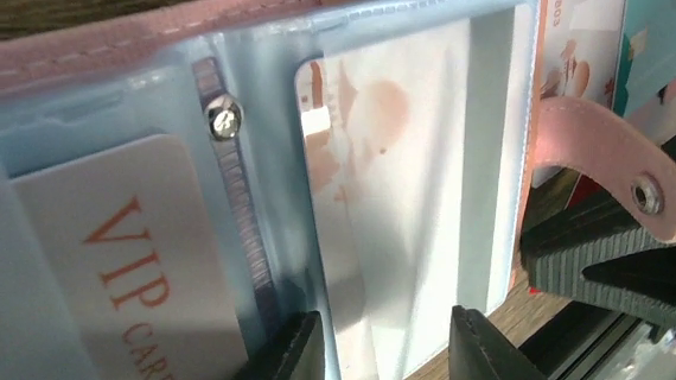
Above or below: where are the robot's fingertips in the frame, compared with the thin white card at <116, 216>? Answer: below
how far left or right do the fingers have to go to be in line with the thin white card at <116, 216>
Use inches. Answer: 1.3 inches left
